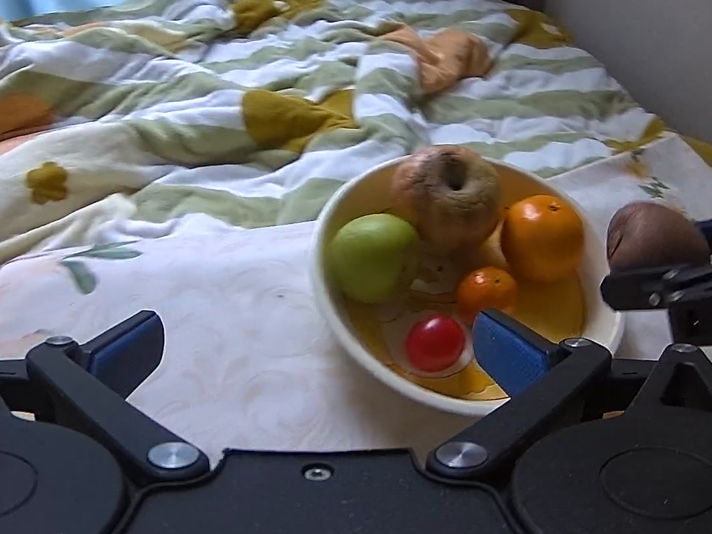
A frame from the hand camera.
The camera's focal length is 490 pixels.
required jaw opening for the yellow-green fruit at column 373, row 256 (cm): 5.2
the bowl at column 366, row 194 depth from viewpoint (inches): 13.0
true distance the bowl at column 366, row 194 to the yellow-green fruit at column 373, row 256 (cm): 7.7
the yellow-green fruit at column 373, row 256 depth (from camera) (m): 0.261
